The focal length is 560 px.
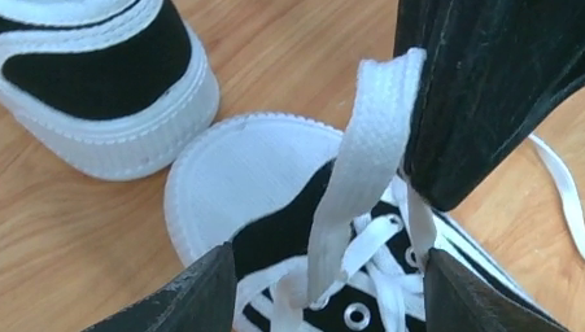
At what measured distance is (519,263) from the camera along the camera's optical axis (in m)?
0.26

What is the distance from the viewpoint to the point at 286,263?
0.20 meters

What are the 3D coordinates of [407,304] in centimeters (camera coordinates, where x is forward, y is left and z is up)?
(18.8, -4.0, -4.7)

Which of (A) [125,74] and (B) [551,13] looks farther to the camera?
(A) [125,74]

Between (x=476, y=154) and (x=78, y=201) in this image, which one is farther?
(x=78, y=201)

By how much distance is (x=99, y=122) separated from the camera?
218mm

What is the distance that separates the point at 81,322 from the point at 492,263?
0.544 ft

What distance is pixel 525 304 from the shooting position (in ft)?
0.64

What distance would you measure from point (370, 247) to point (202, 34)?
15.1 centimetres

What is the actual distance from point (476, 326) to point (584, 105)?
25.1cm

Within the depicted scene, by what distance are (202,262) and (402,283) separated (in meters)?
0.09

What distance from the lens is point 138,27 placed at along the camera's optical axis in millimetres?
195

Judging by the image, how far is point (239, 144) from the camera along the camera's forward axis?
0.23 meters

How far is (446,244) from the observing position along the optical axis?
209 mm

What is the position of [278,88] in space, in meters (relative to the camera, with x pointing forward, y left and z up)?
(0.283, 0.007, 0.038)

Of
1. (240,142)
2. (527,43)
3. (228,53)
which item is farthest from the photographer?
(228,53)

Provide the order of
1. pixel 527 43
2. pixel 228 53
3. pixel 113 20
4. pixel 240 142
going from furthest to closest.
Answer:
pixel 228 53 > pixel 240 142 > pixel 113 20 > pixel 527 43

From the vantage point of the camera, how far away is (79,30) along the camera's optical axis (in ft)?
0.62

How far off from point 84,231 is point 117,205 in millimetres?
17

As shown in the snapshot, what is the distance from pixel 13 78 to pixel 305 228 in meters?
0.12

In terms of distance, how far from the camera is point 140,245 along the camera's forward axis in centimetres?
24.5

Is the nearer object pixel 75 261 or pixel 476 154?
pixel 476 154

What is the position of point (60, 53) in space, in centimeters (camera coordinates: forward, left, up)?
(19.5, 7.7, 3.7)
